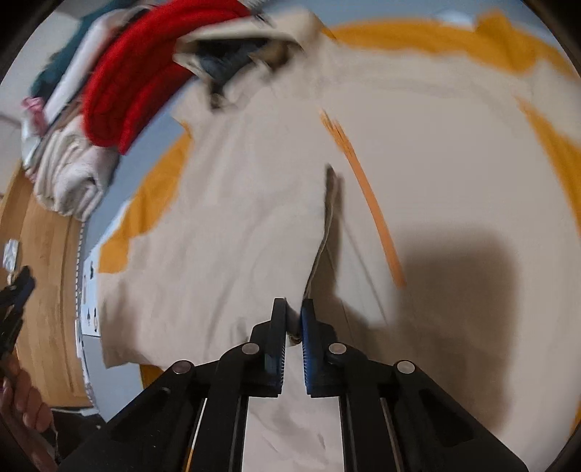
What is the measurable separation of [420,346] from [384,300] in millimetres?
36

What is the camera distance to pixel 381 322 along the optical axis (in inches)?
4.53

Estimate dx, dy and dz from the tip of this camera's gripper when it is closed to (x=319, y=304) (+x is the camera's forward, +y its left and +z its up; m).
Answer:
(0.006, -0.016, 0.000)

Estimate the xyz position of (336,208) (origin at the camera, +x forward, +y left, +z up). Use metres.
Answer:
(0.141, -0.029, 0.024)

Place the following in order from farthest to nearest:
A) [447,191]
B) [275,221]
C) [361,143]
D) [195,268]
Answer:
[195,268], [275,221], [361,143], [447,191]

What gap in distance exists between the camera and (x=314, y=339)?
90mm

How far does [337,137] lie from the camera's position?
15.2 centimetres

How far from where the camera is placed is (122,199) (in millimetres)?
430

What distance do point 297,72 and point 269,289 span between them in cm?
21.3

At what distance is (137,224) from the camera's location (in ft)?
0.980

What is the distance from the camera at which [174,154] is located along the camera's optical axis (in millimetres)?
285

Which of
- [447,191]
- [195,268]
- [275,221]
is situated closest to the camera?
[447,191]

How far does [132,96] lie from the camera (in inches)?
14.54

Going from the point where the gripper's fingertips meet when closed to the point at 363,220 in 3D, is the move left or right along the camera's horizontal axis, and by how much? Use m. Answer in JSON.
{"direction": "right", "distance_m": 0.042}

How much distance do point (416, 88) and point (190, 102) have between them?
0.256 m

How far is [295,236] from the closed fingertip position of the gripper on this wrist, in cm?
4.8

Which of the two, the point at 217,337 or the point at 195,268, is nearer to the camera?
the point at 217,337

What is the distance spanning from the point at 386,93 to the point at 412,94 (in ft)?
0.071

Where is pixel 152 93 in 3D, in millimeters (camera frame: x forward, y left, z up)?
(390, 357, 391)

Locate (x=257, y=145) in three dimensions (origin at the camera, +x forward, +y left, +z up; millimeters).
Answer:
(191, 32, 93)

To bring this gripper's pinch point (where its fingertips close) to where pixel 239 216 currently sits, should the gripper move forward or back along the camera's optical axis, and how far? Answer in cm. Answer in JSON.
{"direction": "forward", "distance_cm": 5.6}

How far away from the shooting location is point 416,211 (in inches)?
4.52

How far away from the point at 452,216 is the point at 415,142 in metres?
0.056

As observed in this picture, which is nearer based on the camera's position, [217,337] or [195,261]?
[217,337]

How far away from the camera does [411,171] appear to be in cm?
12.0

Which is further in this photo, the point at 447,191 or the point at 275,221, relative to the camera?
the point at 275,221

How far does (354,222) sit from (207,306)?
138mm
